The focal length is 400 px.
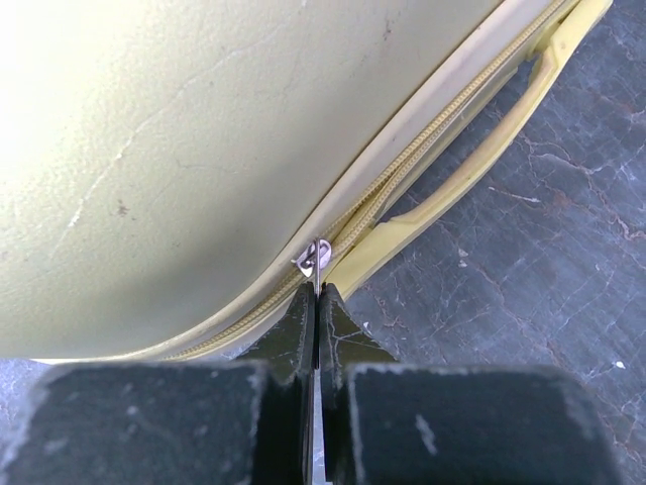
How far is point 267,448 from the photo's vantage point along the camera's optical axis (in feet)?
0.130

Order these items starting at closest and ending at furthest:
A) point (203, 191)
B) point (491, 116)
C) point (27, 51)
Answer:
point (27, 51) → point (203, 191) → point (491, 116)

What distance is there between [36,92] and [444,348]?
0.240 m

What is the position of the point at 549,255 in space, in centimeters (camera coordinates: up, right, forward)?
(-0.7, 14.6, 25.2)

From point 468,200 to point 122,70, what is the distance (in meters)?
0.240

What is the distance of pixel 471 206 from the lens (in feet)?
0.870

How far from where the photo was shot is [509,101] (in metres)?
0.277

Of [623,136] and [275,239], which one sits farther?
[623,136]

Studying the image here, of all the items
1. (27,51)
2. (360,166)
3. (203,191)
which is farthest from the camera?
(360,166)

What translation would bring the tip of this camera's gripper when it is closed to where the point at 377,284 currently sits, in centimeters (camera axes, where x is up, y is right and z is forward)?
(-1.0, 3.8, 11.2)

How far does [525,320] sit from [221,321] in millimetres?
197

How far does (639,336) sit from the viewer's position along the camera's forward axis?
0.236 meters

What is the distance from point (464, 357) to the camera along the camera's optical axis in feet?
0.806

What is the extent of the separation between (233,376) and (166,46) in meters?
0.059

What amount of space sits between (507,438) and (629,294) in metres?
0.275

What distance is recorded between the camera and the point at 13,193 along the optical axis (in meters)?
0.070

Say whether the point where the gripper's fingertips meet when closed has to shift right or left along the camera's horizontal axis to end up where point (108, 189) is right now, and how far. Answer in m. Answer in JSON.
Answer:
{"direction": "left", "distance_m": 0.040}

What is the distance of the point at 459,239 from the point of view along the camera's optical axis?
10.30 inches

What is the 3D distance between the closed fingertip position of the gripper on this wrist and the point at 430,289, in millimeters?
130

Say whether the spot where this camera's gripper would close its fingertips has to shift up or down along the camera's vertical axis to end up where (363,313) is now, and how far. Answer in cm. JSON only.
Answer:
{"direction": "down", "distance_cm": 2.9}

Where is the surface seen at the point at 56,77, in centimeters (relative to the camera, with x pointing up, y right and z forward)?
(2.7, -4.4, 6.4)

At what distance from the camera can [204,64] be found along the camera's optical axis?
7.1cm

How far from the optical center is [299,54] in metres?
0.078

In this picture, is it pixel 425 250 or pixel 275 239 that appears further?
pixel 425 250

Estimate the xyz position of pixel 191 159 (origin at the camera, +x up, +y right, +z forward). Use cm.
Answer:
(1.7, -2.7, 8.1)

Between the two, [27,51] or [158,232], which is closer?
[27,51]
